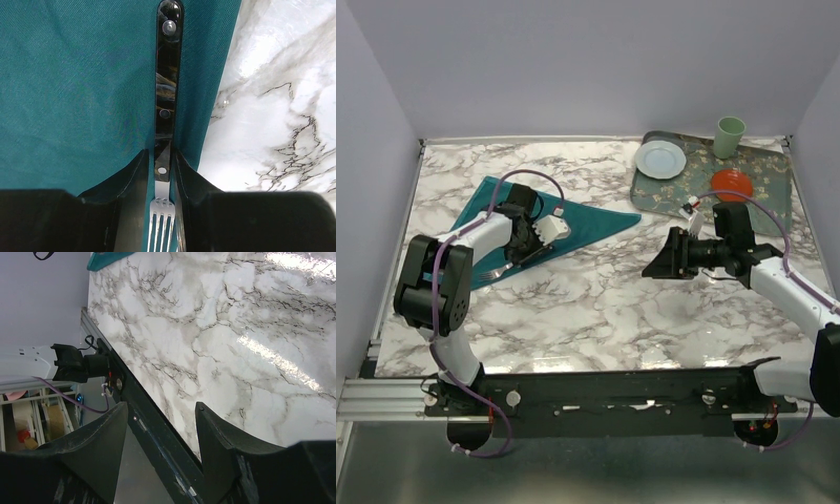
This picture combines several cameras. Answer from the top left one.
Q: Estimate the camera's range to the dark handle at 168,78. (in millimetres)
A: Around 107 mm
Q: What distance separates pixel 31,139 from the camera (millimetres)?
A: Around 165 mm
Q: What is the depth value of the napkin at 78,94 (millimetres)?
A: Around 133 mm
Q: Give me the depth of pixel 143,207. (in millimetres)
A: Around 95 mm
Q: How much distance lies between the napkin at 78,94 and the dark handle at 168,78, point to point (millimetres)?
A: Around 64 mm
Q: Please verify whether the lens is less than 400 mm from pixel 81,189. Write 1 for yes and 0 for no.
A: 1
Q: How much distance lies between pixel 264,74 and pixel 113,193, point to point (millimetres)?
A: Around 96 mm
